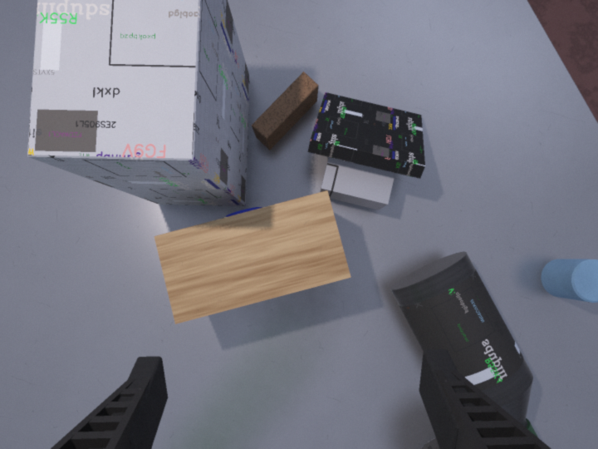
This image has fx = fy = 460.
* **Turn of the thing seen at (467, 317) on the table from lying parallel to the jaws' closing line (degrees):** 64
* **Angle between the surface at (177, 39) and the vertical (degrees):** 90
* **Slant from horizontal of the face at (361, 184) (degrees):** 0
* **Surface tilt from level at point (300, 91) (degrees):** 0
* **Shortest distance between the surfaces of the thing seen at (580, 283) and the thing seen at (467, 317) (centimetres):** 6
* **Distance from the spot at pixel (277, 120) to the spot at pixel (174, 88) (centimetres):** 17
